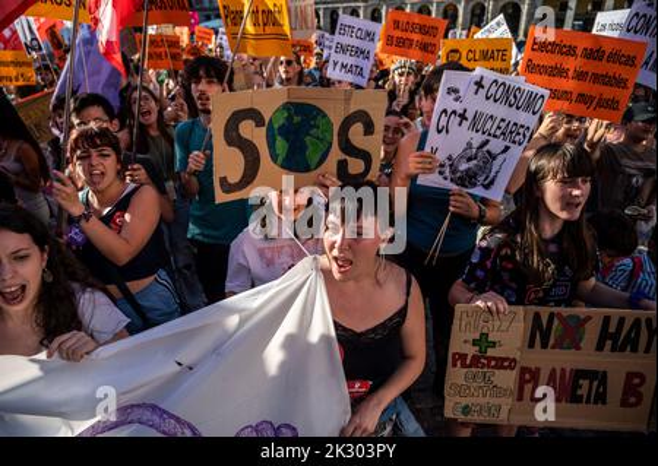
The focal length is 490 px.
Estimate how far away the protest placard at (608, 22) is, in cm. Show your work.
Edges: (592, 32), (630, 9)
Physical size ≈ 46.0 cm
Size in pixels = sqrt((630 - 592)^2 + (32 - 9)^2) = 44 px
Depth = focal length * physical size / size in pixels = 490 * 46.0 / 44 = 512.3 cm
